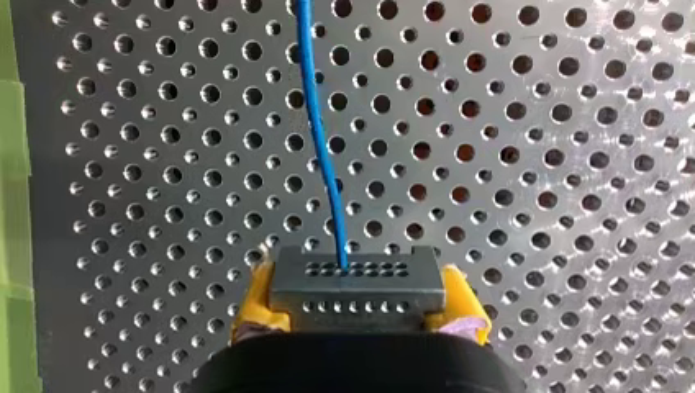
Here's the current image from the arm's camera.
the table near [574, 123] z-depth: 223mm
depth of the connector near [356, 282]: 116mm
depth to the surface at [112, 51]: 230mm
